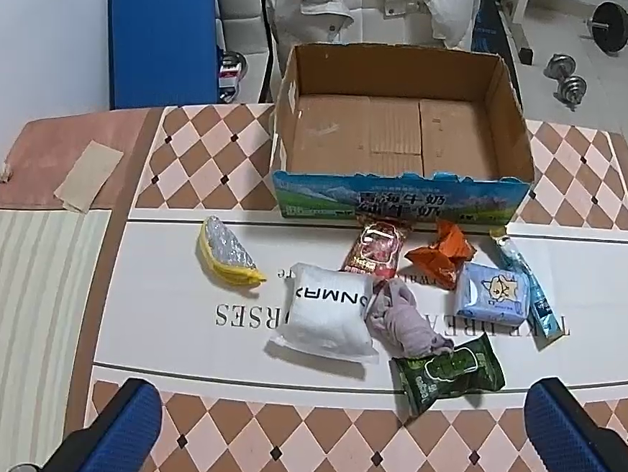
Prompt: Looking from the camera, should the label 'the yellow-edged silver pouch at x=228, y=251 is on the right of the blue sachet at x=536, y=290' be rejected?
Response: Yes.

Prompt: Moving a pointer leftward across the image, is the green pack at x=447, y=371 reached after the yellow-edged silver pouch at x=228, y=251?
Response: No.

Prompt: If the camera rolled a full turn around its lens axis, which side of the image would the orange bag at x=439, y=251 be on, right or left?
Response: Right.

